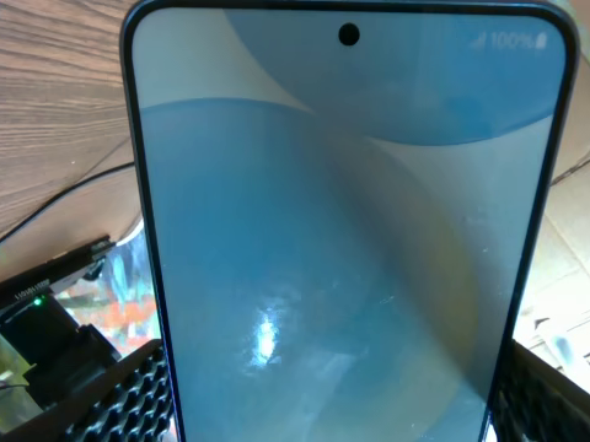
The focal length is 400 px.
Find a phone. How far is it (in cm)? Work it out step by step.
Pixel: (347, 122)
Edge pixels: (145, 221), (538, 221)
Size in the image = 538 - 145 = 393 px
True size ≈ 7.7 cm
Depth = focal length * true size / size in the image = 400 * 7.7 / 393 = 7.8 cm
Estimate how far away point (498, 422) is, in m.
0.089
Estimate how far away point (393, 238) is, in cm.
8.0
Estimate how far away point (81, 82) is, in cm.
23.5
